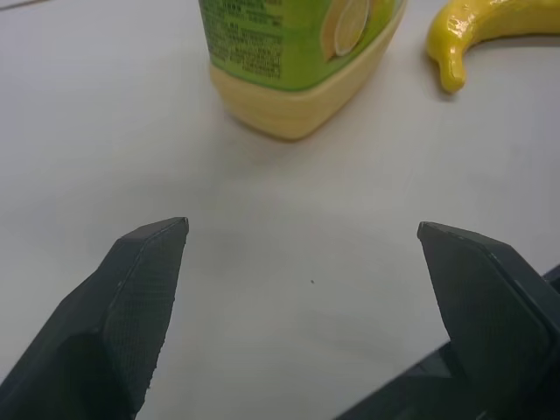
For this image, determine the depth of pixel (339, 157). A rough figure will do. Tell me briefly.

From where the picture was taken, pixel (339, 157) is about 18 centimeters away.

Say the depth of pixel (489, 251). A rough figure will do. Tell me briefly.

Pixel (489, 251) lies at roughly 7 centimeters from the camera.

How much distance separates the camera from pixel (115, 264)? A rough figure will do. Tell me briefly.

The distance from the camera to pixel (115, 264) is 7 centimeters.

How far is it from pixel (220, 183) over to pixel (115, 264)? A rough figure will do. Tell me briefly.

Pixel (220, 183) and pixel (115, 264) sit about 10 centimeters from each other.

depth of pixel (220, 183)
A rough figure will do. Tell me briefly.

From the viewpoint of this photo, pixel (220, 183) is 17 centimeters away.

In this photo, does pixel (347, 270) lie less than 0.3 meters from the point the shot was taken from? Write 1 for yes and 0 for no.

1

